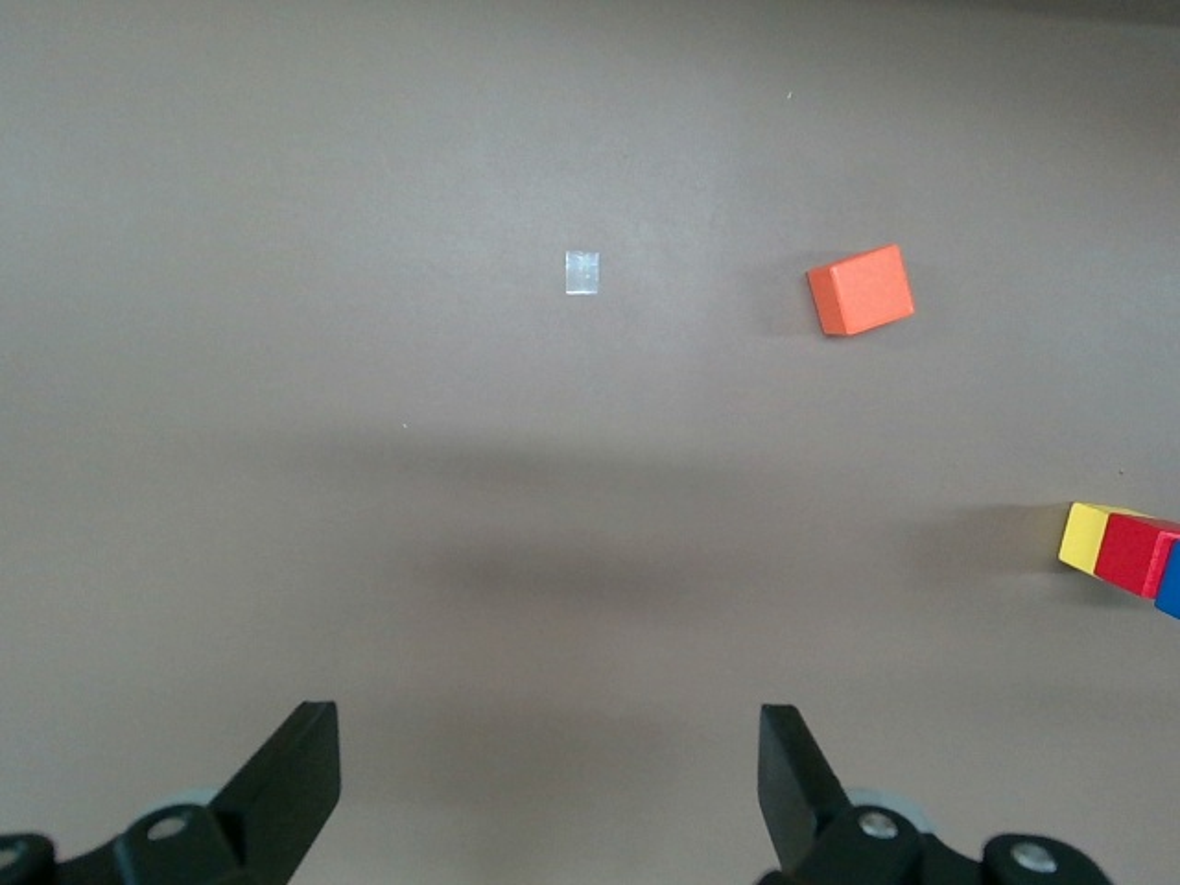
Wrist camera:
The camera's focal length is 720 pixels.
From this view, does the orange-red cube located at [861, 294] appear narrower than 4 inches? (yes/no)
yes
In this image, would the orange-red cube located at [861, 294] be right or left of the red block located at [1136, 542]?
left
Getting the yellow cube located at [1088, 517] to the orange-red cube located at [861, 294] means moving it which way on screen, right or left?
left
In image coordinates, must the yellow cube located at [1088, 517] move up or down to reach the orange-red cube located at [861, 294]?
up
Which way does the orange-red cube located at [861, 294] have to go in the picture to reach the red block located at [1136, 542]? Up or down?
down
